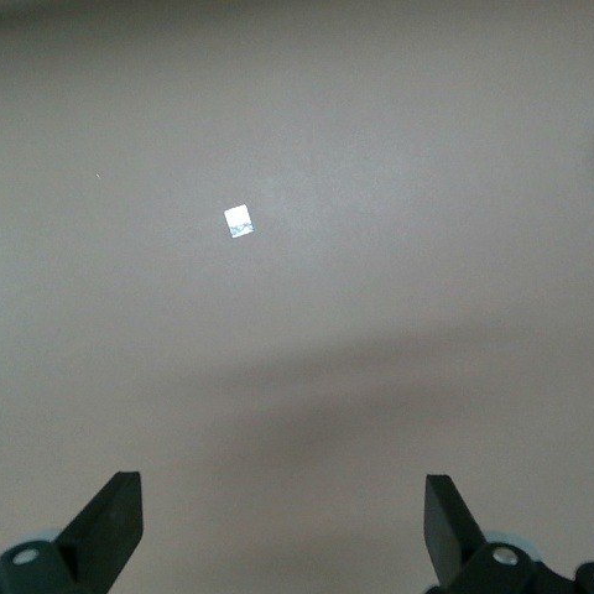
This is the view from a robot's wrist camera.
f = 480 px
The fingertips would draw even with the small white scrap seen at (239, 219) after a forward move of 0.37 m.
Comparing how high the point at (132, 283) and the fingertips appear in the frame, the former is higher.
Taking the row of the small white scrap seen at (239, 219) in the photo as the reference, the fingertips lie below it.
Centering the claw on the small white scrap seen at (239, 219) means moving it 0.07 m left and 0.12 m up.
